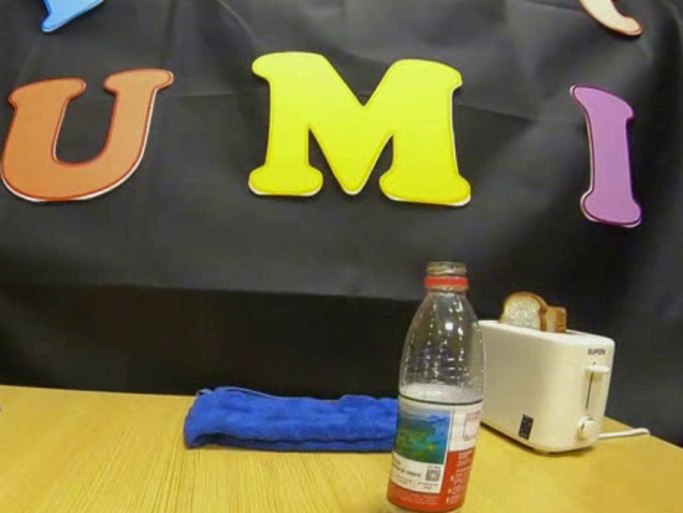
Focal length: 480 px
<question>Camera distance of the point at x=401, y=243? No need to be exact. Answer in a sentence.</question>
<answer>Seen from the camera, the point at x=401, y=243 lies at a depth of 28 inches.</answer>
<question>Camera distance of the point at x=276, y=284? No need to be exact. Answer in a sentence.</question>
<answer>Seen from the camera, the point at x=276, y=284 lies at a depth of 27 inches.</answer>
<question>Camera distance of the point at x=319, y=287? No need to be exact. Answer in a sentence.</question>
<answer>Seen from the camera, the point at x=319, y=287 lies at a depth of 27 inches.</answer>
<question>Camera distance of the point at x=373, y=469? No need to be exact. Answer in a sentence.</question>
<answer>Seen from the camera, the point at x=373, y=469 lies at a depth of 17 inches.</answer>
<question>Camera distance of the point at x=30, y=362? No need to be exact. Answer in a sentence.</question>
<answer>Seen from the camera, the point at x=30, y=362 lies at a depth of 25 inches.</answer>
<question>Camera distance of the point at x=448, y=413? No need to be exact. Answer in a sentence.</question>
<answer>Seen from the camera, the point at x=448, y=413 lies at a depth of 11 inches.</answer>
